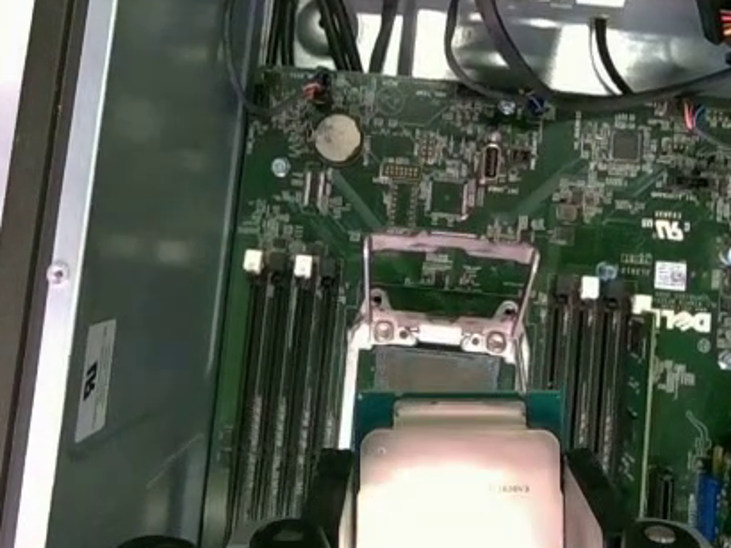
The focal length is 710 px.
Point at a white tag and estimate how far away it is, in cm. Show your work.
Location: (102, 334)
Edges: (89, 434), (102, 322)
Span in pixels = √((102 - 89)² + (434 - 322)²) = 113 px
Actual span ≈ 3.0 cm
Depth = focal length × actual span / span in pixels = 710 × 3.0 / 113 = 18.8 cm
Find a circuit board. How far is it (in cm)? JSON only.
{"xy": [621, 197], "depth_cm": 30.0}
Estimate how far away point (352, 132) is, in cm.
30.0
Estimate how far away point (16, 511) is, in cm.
14.6
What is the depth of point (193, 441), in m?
0.277
